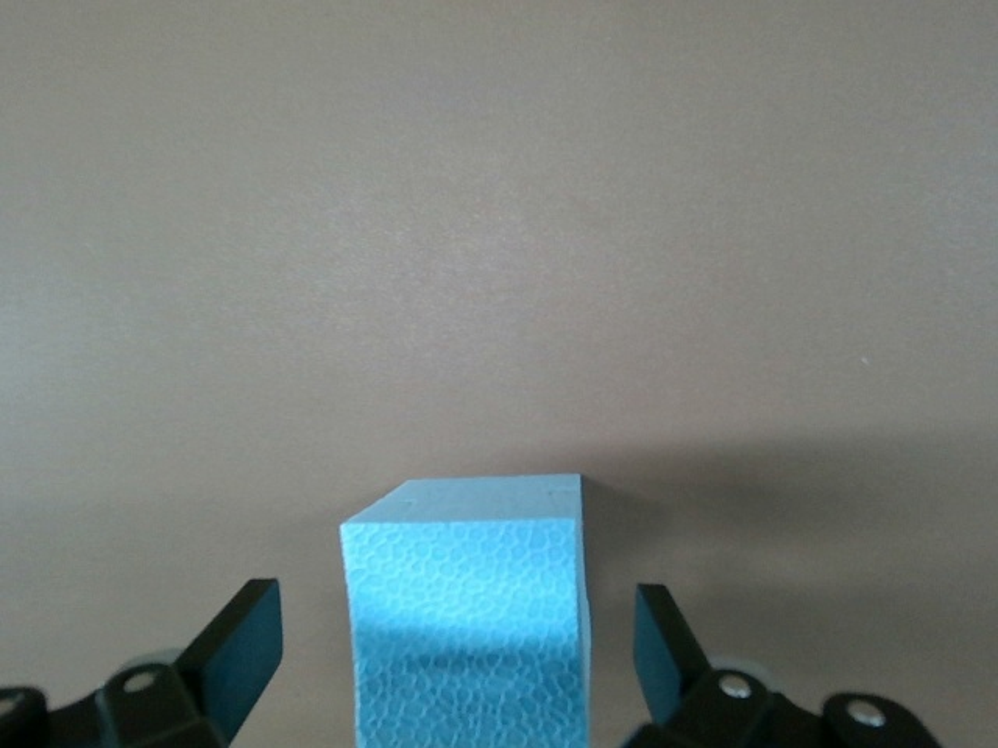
- jaw tip to the blue block at (467, 616) distance (cm): 2
